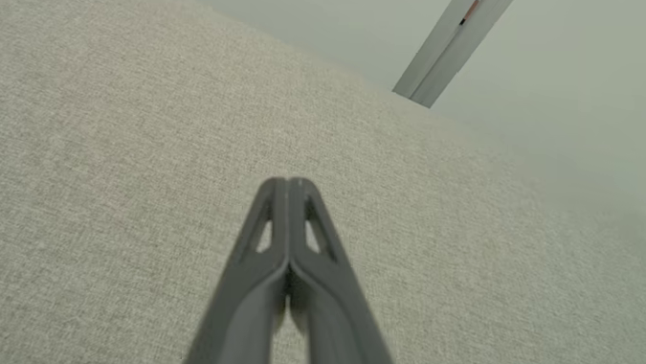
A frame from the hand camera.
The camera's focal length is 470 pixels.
what is distance of the spot at (287, 126) to the camera ~31.3 cm.
Judging by depth only, is the spot at (573, 34) nearer to the viewer than the spot at (37, 181)? Write 1 for yes and 0 for no. 0
Depth of the spot at (192, 138) from the viewer? ~26.0 cm.
At what distance from the camera does the spot at (8, 283) appear? ~16.1 cm.
What is the Euclidean distance between the spot at (573, 34) and the spot at (8, 283)? ~79.8 cm.
Taking depth into account, what's the distance between the spot at (592, 313) and the spot at (37, 181)? ~33.8 cm.
